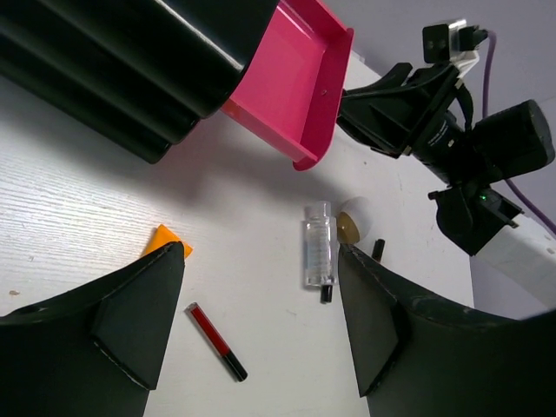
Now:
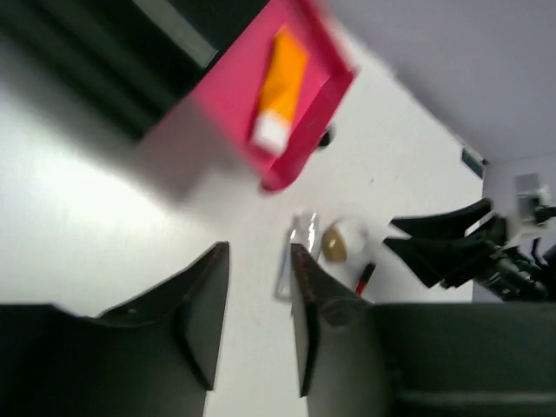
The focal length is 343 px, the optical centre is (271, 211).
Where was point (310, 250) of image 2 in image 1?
[328, 236]
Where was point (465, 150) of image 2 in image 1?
hidden
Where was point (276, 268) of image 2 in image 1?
[299, 260]
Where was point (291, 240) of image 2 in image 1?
[308, 230]
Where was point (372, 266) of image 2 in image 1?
[382, 241]
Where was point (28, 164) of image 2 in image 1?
[52, 196]
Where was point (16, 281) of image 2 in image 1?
hidden
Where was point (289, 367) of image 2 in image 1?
[328, 351]
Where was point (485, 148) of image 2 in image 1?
hidden
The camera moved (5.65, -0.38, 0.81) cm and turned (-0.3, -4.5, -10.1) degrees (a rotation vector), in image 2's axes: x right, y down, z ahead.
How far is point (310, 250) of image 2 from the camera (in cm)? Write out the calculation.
In image 1: (328, 236)
Lens distortion: small
Without the rotation = (328, 236) rotated by (0.3, 4.5, 10.1) degrees = (351, 247)
Shift in x = 351 − 310 = 41 px
Pixels from centre = 351 − 271 = 80 px
Depth = (focal length × move right − pixels from centre × move ahead) / shift = (343 × 5.65 − 80 × 0.81) / 41 = (1937.95 − 64.8) / 41 = 1873.15 / 41 = 45.7 cm
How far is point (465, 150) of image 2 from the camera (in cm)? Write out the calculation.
In image 1: hidden, so can't triangulate
Depth ≈ 79.1 cm
